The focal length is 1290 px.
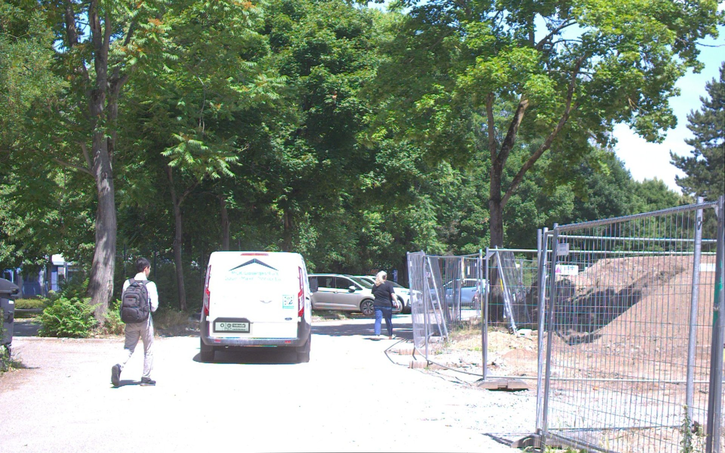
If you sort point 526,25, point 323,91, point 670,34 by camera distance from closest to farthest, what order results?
point 670,34 → point 526,25 → point 323,91

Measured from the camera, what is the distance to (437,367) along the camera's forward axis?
72.0 ft

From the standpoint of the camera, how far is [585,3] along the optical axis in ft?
94.8

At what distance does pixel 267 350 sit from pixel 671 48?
10956 millimetres

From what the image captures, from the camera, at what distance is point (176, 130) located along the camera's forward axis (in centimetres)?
3140

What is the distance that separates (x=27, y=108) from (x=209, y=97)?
1503cm

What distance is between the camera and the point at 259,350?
916 inches

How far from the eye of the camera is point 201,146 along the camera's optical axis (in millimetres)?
28727

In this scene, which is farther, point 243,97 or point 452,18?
point 452,18

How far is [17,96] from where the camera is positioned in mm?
14857

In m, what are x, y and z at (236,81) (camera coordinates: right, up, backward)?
(-2.97, 3.34, -31.03)

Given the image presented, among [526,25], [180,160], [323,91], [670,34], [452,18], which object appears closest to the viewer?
[670,34]

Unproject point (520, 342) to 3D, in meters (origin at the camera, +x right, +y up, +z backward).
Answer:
(3.40, -2.54, -27.47)

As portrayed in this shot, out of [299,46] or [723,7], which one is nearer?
[723,7]

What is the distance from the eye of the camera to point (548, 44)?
108ft

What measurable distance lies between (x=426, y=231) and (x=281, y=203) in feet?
73.8

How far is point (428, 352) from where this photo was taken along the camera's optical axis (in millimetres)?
25511

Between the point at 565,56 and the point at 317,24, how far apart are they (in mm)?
9414

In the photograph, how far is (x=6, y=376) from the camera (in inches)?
726

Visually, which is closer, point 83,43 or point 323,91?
point 83,43

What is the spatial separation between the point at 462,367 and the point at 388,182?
19822 millimetres

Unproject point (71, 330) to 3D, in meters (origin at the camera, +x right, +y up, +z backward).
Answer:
(-6.35, -2.36, -28.47)

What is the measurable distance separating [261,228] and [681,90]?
85.4 feet
